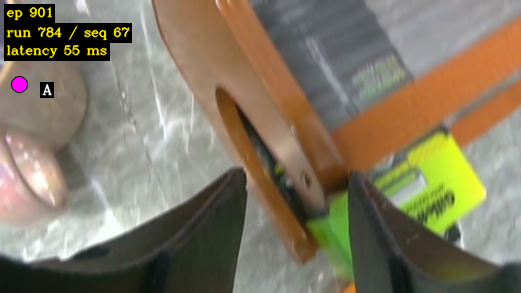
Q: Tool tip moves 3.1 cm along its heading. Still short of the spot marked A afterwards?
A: Yes
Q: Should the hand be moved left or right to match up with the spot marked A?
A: Left
